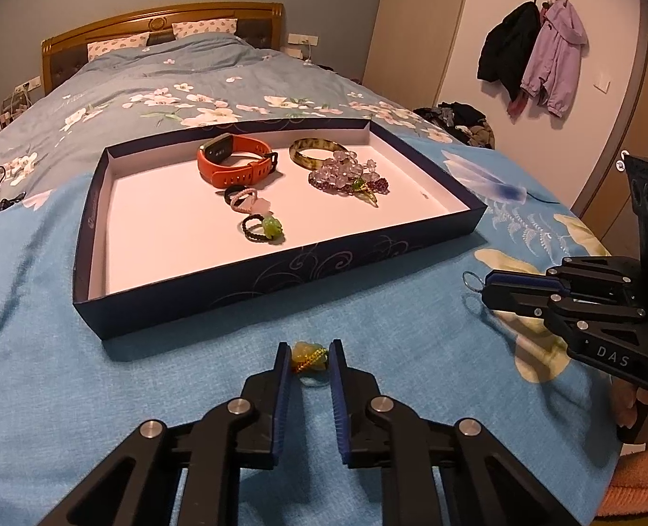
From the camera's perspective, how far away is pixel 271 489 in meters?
0.088

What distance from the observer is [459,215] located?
20.4 centimetres

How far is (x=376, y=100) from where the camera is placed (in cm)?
90.5

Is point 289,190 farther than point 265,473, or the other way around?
point 289,190

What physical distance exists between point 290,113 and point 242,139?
0.426 m

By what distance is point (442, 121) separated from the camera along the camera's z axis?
146.5cm

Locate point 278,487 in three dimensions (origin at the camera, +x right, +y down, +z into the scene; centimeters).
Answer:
(-1.7, 9.0, 8.9)

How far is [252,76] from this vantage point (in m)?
0.943

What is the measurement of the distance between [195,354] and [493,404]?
0.163 m

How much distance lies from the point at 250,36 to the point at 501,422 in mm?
2289

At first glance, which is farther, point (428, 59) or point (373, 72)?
point (373, 72)

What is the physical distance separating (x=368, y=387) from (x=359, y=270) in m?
0.100

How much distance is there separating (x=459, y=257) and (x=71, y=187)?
349mm

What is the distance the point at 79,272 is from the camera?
0.107 meters

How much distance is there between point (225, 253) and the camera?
172mm

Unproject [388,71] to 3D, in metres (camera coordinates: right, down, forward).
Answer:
(0.560, -1.605, 2.003)

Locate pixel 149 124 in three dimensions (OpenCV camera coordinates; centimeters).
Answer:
(-29.8, -24.7, 39.5)

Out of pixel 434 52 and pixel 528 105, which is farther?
pixel 434 52

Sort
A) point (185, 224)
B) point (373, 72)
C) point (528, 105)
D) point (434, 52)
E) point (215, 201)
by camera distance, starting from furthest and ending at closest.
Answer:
point (373, 72) → point (434, 52) → point (528, 105) → point (215, 201) → point (185, 224)

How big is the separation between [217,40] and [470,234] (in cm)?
187.8

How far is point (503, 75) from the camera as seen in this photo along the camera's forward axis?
108.8cm

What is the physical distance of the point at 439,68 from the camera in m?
1.580

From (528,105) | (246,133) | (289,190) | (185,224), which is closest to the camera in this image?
(185,224)
